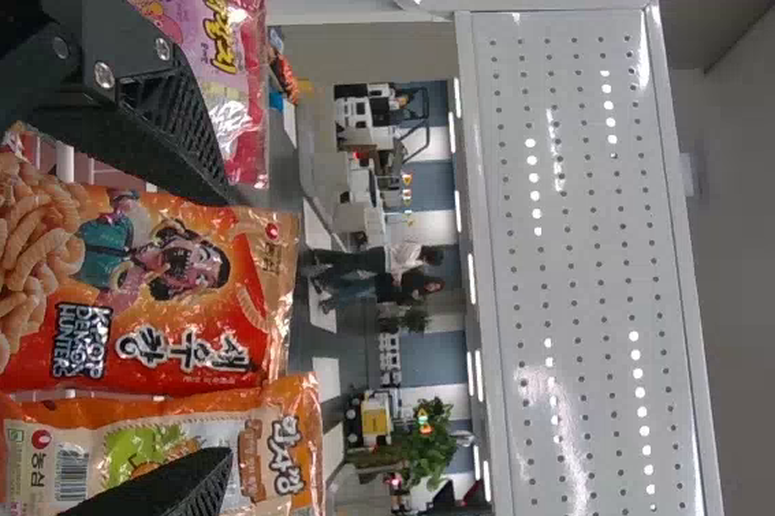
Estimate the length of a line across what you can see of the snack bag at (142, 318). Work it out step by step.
Real size ≈ 14.4 cm
Opposite edges: (141, 391), (146, 194)
Size in pixels = √((146 − 141)² + (391 − 194)²) = 197 px
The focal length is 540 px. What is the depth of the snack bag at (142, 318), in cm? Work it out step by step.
Distance from the camera = focal length × real size ÷ size in pixels = 540 × 14.4 ÷ 197 = 39.5 cm
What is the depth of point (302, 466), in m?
0.408
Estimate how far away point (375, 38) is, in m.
2.121
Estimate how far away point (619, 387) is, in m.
0.449
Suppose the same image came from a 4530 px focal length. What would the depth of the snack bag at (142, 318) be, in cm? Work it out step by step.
Distance from the camera = focal length × real size ÷ size in pixels = 4530 × 14.4 ÷ 197 = 331.1 cm
